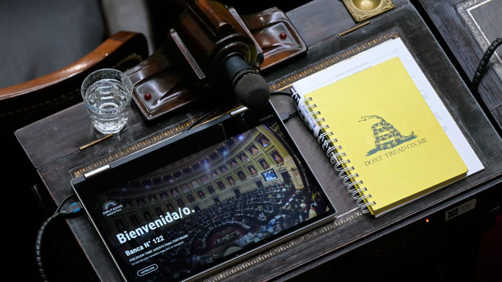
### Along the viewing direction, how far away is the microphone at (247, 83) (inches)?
Approx. 51.7 inches

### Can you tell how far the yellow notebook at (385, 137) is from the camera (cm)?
Approx. 141.6 centimetres

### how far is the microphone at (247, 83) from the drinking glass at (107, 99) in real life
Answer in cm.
Approx. 26.7 centimetres

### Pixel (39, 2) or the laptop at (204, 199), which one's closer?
The laptop at (204, 199)

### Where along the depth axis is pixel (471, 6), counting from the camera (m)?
Approx. 1.492 metres

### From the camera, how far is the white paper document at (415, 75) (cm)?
Approx. 145.3 centimetres

